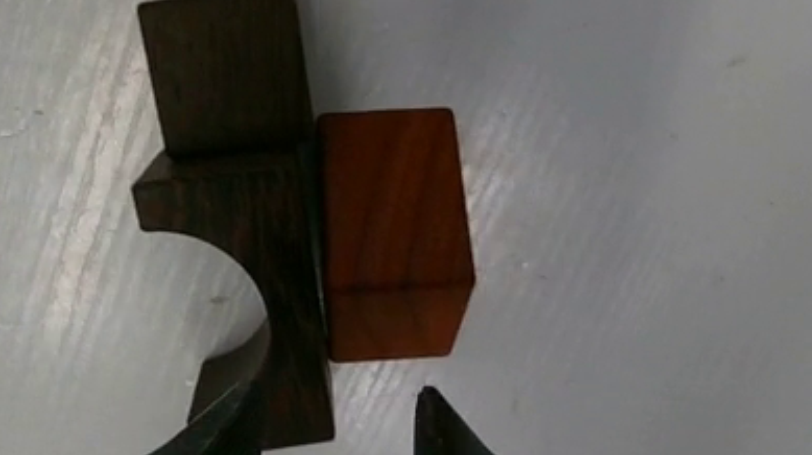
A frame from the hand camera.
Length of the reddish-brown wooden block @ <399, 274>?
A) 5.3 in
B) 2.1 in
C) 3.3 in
B)
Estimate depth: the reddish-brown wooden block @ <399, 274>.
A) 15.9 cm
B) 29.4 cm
A)
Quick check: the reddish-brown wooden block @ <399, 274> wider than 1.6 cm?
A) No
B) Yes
B)
